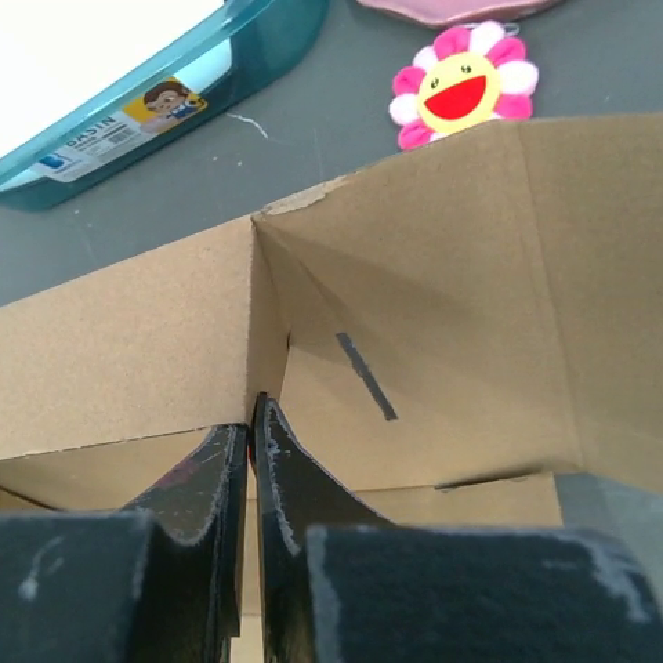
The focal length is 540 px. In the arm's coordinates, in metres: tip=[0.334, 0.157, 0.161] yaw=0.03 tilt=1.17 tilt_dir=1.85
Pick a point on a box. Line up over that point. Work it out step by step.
Box: pixel (508, 275)
Spot straight below the gripper: (254, 409)
Error right in the image ≈ 0.066 m
Error up in the image ≈ 0.034 m
Image right, in the arm's axes = (cos(yaw), sin(yaw)) = (cos(0.03), sin(0.03)) = (1.000, 0.030)
Image up, in the arm's axes = (-sin(yaw), cos(yaw)) = (-0.030, 1.000)
Move = error right × image right + error up × image up = 0.066 × (1.000, 0.030) + 0.034 × (-0.030, 1.000) = (0.065, 0.036) m
Goal = tip + move = (0.334, 0.157) + (0.065, 0.036) = (0.399, 0.193) m
Distance to move = √(0.065² + 0.036²) = 0.074 m
Lined up before moving (within 0.02 m)? 0.074 ≥ 0.02, so no
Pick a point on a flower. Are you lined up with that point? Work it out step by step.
Flower: pixel (468, 79)
Spot straight below the gripper: (254, 409)
Error right in the image ≈ 0.050 m
Error up in the image ≈ 0.171 m
Image right, in the arm's axes = (cos(yaw), sin(yaw)) = (cos(0.03), sin(0.03)) = (1.000, 0.030)
Image up, in the arm's axes = (-sin(yaw), cos(yaw)) = (-0.030, 1.000)
Move = error right × image right + error up × image up = 0.050 × (1.000, 0.030) + 0.171 × (-0.030, 1.000) = (0.045, 0.173) m
Goal = tip + move = (0.334, 0.157) + (0.045, 0.173) = (0.379, 0.330) m
Distance to move = √(0.045² + 0.173²) = 0.179 m
Lined up (within 0.02 m)? 0.179 ≥ 0.02, so no
